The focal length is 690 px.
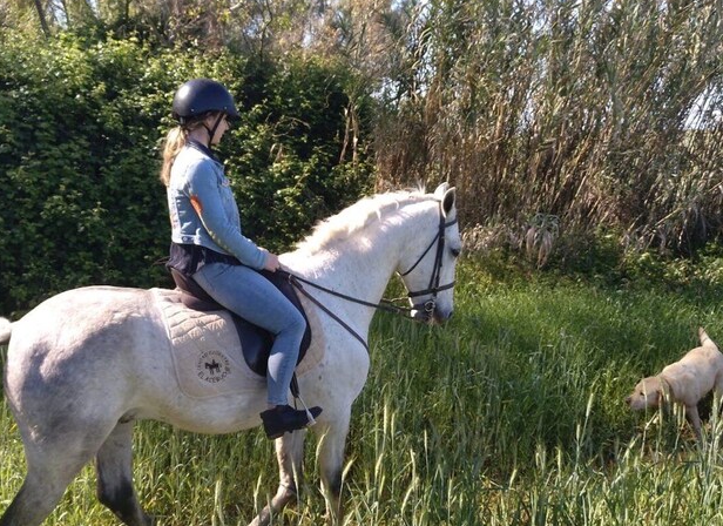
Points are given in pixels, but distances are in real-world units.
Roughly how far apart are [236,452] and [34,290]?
11.4 feet

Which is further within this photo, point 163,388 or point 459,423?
point 459,423

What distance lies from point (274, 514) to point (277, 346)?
0.98m

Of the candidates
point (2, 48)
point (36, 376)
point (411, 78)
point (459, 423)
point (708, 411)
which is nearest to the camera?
point (36, 376)

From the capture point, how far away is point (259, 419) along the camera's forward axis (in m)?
3.42

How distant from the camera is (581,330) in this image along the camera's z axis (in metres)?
6.60

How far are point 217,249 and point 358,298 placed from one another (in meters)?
0.95

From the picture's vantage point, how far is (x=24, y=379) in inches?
112

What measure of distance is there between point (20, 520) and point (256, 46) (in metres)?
8.78

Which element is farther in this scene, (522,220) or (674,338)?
(522,220)

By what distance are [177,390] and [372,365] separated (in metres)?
2.32

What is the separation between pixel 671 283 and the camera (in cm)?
867

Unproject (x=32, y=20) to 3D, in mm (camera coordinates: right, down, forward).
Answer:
(-5477, -4031, 11410)

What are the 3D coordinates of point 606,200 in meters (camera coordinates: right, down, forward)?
(3.11, -0.80, 8.96)

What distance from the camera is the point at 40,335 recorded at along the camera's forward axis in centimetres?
291

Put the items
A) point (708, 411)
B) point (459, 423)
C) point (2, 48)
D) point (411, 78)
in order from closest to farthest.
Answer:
point (459, 423)
point (708, 411)
point (2, 48)
point (411, 78)

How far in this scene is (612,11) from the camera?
8724mm

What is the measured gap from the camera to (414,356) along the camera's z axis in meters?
5.70

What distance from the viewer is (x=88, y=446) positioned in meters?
2.91

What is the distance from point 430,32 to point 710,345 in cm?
523

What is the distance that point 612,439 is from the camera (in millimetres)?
5501

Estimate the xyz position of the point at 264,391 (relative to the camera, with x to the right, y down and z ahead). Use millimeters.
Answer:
(-473, 626, 3349)
